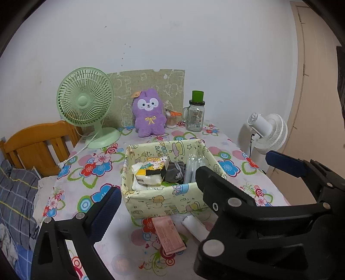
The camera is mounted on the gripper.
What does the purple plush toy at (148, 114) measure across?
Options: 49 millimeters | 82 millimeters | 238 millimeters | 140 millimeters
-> 140 millimeters
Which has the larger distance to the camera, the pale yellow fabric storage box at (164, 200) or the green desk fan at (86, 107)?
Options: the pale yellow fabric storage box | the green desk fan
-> the green desk fan
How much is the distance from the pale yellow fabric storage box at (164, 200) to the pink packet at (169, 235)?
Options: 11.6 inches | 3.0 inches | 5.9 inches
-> 3.0 inches
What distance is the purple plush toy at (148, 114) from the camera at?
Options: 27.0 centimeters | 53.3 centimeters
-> 53.3 centimeters
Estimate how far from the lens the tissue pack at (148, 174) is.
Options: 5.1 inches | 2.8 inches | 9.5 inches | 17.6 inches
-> 9.5 inches
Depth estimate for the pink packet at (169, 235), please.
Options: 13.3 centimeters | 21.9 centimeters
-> 21.9 centimeters
